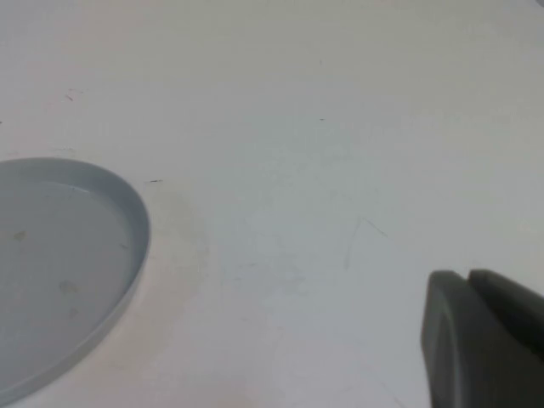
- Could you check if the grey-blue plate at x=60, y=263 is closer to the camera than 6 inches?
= nope
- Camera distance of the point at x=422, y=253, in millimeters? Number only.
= 313
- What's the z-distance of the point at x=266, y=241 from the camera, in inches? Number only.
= 12.7
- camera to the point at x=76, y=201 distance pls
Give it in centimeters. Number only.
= 34.6
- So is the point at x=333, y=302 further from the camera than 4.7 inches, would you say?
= yep
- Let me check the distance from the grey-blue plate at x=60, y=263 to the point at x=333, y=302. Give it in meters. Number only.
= 0.162
